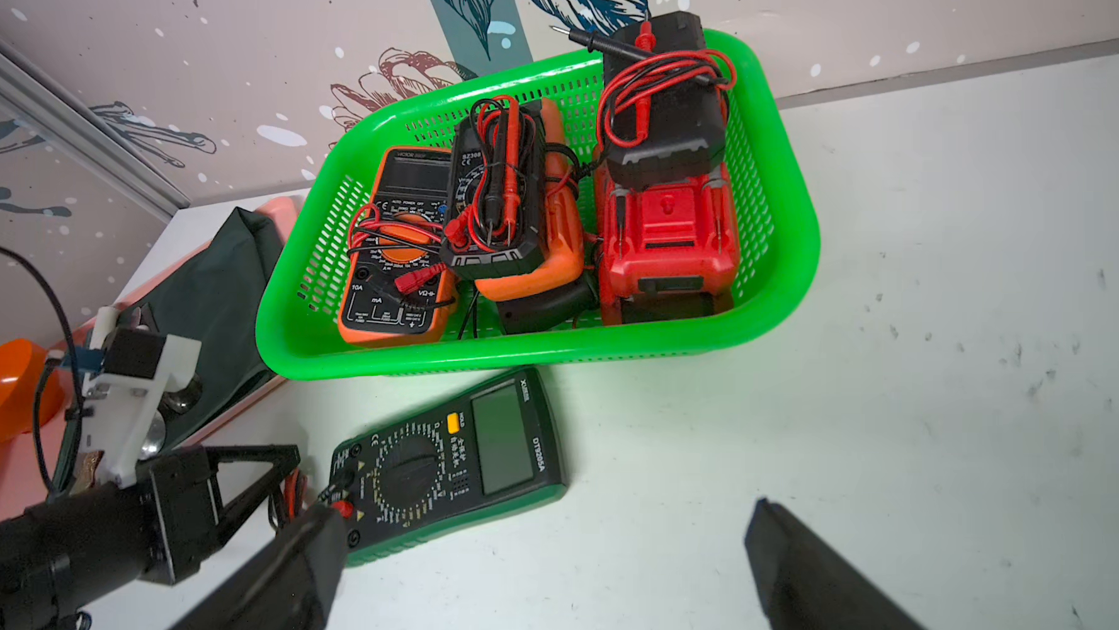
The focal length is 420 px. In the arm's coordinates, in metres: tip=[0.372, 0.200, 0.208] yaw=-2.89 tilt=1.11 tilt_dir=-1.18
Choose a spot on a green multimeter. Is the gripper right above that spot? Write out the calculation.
Green multimeter: pixel (461, 466)
Where the gripper would land: (632, 581)
Offset right in the picture: about -0.105 m
Offset up in the picture: about 0.060 m
Picture right, in the arm's axes = (cos(yaw), sin(yaw)) = (cos(-2.89), sin(-2.89)) = (-0.969, -0.249)
Picture up, in the arm's axes = (-sin(yaw), cos(yaw)) = (0.249, -0.969)
Move = offset right * picture right + offset up * picture up = -0.105 * (-0.969, -0.249) + 0.060 * (0.249, -0.969) = (0.117, -0.032) m
Goal = tip + move = (0.372, 0.200) + (0.117, -0.032) = (0.489, 0.168) m
Distance to move = sqrt(0.117^2 + (-0.032)^2) = 0.121 m
Lined up (within 0.02 m)? 0.121 >= 0.02, so no
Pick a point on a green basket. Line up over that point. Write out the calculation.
Green basket: pixel (301, 345)
Where the gripper would land: (632, 581)
Offset right in the picture: about -0.215 m
Offset up in the picture: about 0.131 m
Picture right, in the arm's axes = (cos(yaw), sin(yaw)) = (cos(-2.89), sin(-2.89)) = (-0.969, -0.249)
Picture up, in the arm's axes = (-sin(yaw), cos(yaw)) = (0.249, -0.969)
Move = offset right * picture right + offset up * picture up = -0.215 * (-0.969, -0.249) + 0.131 * (0.249, -0.969) = (0.241, -0.073) m
Goal = tip + move = (0.372, 0.200) + (0.241, -0.073) = (0.613, 0.127) m
Distance to move = sqrt(0.241^2 + (-0.073)^2) = 0.252 m
Already lined up (within 0.02 m)? 0.252 >= 0.02, so no
